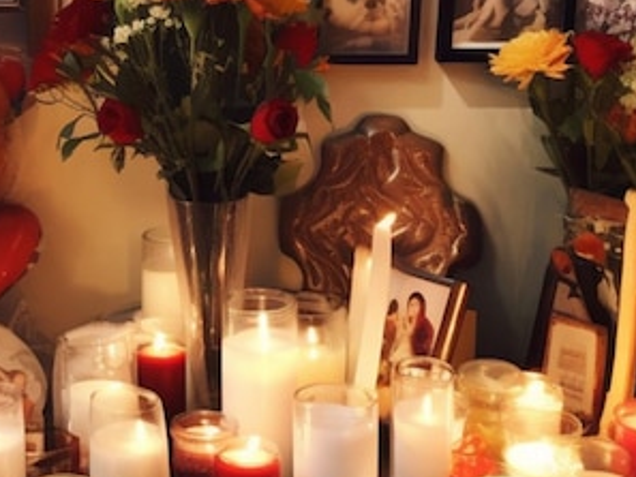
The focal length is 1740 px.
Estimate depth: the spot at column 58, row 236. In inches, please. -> Roughly 67.5 inches
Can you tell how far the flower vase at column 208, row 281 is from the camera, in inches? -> Roughly 60.6 inches
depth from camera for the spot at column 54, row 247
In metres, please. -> Roughly 1.715 metres
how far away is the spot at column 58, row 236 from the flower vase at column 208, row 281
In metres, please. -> Roughly 0.230 metres
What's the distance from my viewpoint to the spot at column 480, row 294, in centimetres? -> Roughly 174.1 centimetres
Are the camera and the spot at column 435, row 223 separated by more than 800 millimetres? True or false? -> True
